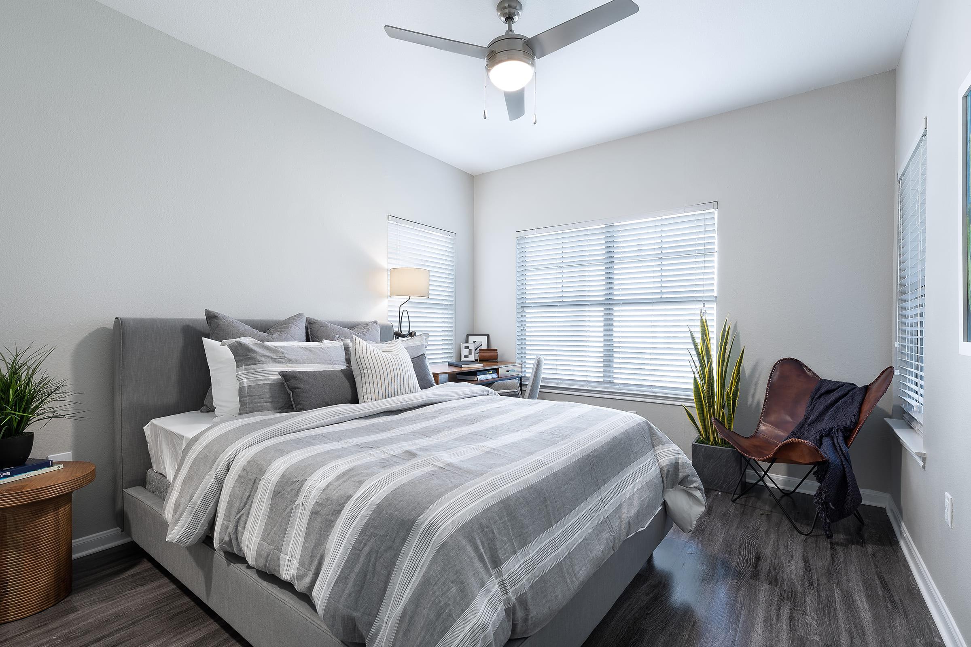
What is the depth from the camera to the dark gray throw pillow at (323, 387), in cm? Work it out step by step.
Opposite edges: (286, 388), (354, 380)
Physical span parallel to the image plane ≈ 34.5 cm
Span in pixels = √((354 - 286)² + (388 - 380)²) = 68 px
Focal length ≈ 470 px
Distance from the camera = focal length · physical span / span in pixels = 470 · 34.5 / 68 = 238.5 cm
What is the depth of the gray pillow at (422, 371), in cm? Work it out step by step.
Opposite edges: (417, 355), (428, 388)
Physical span parallel to the image plane ≈ 22.4 cm
Span in pixels = √((428 - 417)² + (388 - 355)²) = 35 px
Distance from the camera = focal length · physical span / span in pixels = 470 · 22.4 / 35 = 300.8 cm
